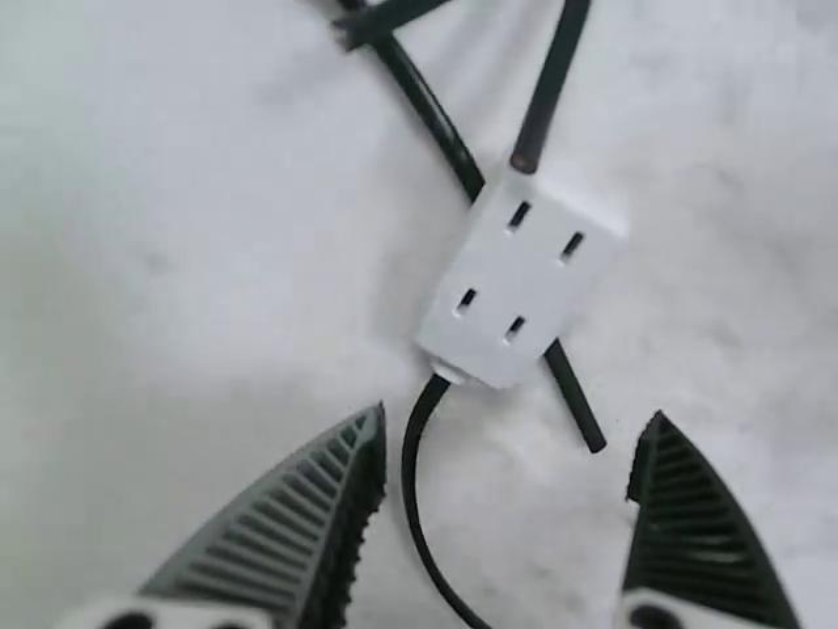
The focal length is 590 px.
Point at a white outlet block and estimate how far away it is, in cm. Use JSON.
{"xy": [537, 248], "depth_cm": 12.5}
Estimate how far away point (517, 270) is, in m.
0.127
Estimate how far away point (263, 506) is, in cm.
9.5
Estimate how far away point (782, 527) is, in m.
0.164
